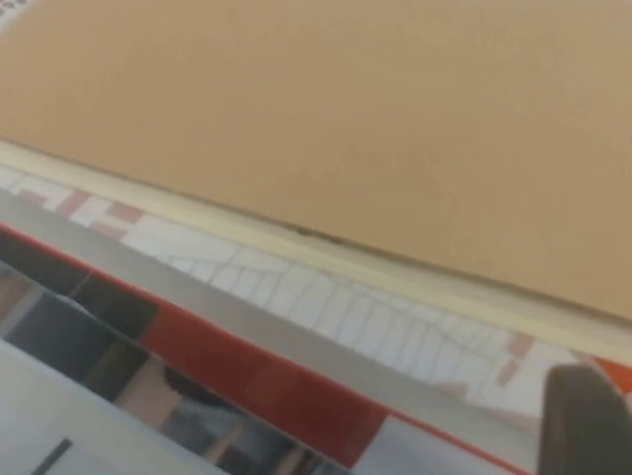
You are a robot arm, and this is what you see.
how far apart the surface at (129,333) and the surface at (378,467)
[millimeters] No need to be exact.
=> Somewhere around 59mm.
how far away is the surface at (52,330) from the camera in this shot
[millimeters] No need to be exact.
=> Looks like 212mm.
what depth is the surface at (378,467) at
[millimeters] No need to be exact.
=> Its depth is about 194mm.
